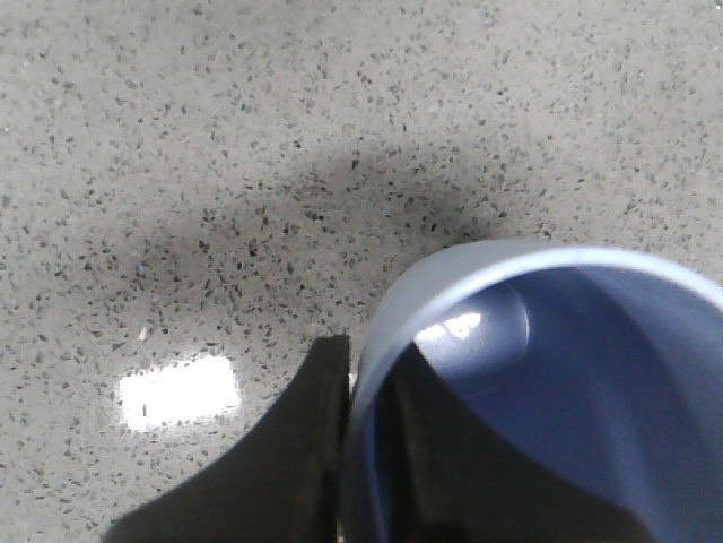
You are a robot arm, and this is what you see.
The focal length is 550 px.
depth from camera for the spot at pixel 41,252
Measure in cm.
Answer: I'd say 17.6 cm.
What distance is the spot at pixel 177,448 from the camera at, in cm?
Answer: That's 18.4 cm.
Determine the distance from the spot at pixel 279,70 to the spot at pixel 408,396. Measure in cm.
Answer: It's about 13.0 cm.
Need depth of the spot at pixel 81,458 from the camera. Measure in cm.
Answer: 18.0 cm from the camera.
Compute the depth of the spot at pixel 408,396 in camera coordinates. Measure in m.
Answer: Somewhere near 0.092 m.
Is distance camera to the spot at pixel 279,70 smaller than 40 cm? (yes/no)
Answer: yes
